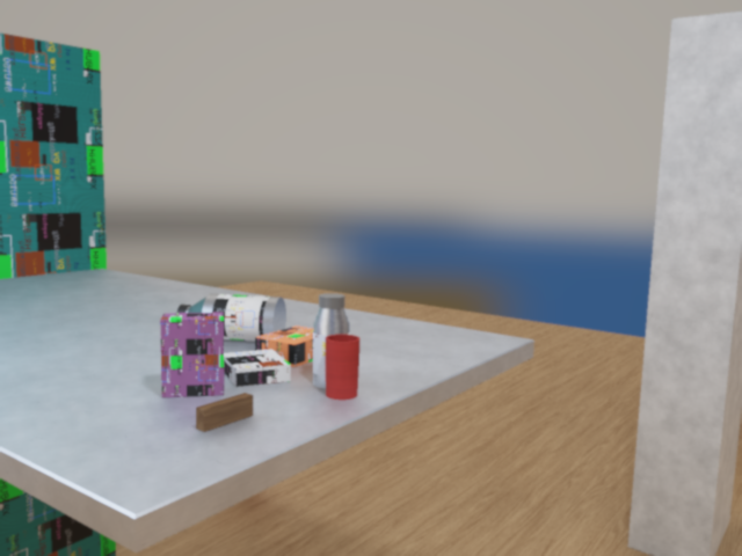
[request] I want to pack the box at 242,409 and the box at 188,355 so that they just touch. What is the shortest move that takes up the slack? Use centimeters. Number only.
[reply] 6
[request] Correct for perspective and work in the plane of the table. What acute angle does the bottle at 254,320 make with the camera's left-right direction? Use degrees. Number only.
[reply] 10
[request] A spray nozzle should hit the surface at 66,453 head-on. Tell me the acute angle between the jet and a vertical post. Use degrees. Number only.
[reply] 0
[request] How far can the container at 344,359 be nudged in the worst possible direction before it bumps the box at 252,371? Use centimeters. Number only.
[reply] 6
